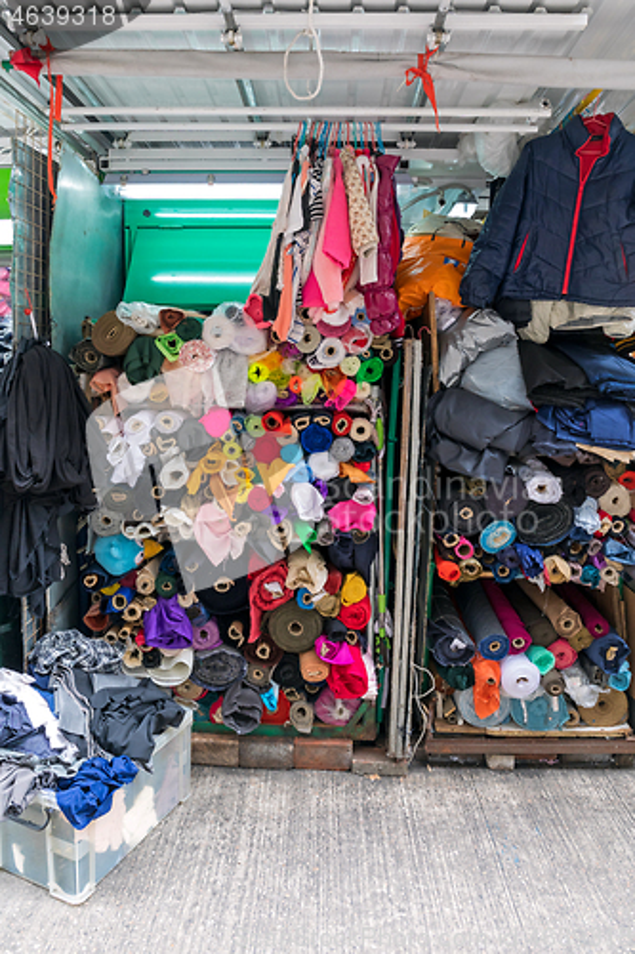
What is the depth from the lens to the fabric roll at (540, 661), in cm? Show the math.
Edge pixels: (531, 644), (551, 670)
Actual span across the line of sight: about 16.3 cm
Span in the image = sqrt((551 - 531)^2 + (670 - 644)^2) = 33 px
Focal length: about 600 px
Distance = focal length * actual span / span in the image = 600 * 16.3 / 33 = 296.4 cm
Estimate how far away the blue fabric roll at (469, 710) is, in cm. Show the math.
Edge pixels: (453, 696), (510, 712)
Actual span across the line of sight: about 31.0 cm
Span in the image = sqrt((510 - 453)^2 + (712 - 696)^2) = 59 px
Distance = focal length * actual span / span in the image = 600 * 31.0 / 59 = 315.3 cm
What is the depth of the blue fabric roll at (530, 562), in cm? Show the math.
Edge pixels: (520, 543), (531, 578)
Actual span across the line of sight: about 18.3 cm
Span in the image = sqrt((531 - 520)^2 + (578 - 543)^2) = 37 px
Distance = focal length * actual span / span in the image = 600 * 18.3 / 37 = 296.8 cm
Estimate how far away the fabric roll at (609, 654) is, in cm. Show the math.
Edge pixels: (594, 639), (622, 663)
Actual span across the line of sight: about 19.1 cm
Span in the image = sqrt((622 - 594)^2 + (663 - 639)^2) = 37 px
Distance = focal length * actual span / span in the image = 600 * 19.1 / 37 = 309.7 cm
